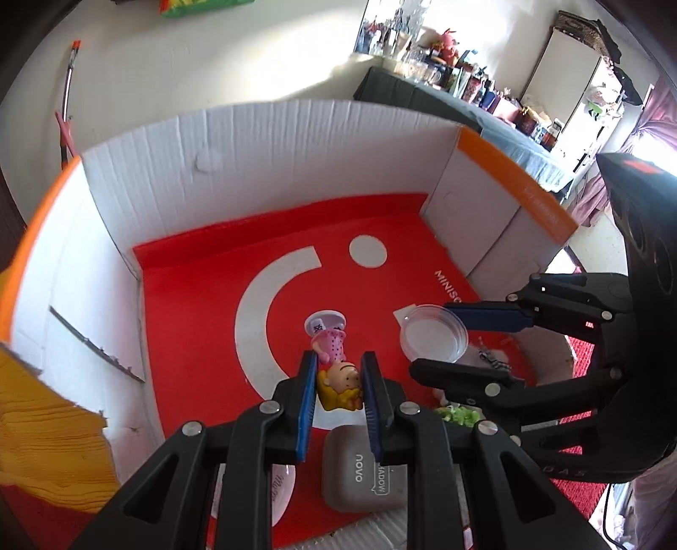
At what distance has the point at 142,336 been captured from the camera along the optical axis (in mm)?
133

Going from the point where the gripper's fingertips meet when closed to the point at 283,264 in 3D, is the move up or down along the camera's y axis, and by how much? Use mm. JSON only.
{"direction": "up", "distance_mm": 56}

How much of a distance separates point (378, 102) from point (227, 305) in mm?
1094

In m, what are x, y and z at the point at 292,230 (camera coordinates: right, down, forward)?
(-0.037, -0.049, 0.198)

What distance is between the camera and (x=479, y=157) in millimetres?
166

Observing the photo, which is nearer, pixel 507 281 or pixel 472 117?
pixel 507 281

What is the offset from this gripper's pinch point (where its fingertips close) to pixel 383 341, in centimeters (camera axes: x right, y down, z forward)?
(3.0, -0.3, 3.9)

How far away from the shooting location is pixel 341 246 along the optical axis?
20.7cm

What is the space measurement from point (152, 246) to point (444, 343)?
19.9 centimetres

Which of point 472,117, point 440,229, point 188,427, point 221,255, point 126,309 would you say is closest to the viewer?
point 188,427

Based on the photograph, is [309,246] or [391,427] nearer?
[391,427]

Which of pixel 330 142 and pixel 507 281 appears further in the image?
pixel 507 281

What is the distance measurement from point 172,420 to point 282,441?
0.095 meters

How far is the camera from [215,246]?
0.172 meters

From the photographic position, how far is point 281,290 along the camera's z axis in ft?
0.577

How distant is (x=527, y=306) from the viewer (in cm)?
12.2

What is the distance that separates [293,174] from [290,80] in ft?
3.374

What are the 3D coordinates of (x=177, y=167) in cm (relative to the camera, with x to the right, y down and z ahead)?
(-9.4, -7.4, 11.7)

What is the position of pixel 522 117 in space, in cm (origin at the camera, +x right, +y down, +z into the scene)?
(101.5, -97.2, 91.0)

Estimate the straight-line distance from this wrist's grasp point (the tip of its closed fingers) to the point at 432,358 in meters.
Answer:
0.052

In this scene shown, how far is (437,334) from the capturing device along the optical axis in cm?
14.5

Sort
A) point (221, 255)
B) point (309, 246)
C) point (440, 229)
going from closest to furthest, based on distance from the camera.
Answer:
1. point (221, 255)
2. point (309, 246)
3. point (440, 229)

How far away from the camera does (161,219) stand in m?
0.135

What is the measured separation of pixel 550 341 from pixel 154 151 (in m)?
0.293

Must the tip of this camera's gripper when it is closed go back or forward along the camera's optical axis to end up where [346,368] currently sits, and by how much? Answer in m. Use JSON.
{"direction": "back", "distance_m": 0.025}

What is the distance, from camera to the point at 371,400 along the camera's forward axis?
0.284 feet

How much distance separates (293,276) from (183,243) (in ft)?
0.277
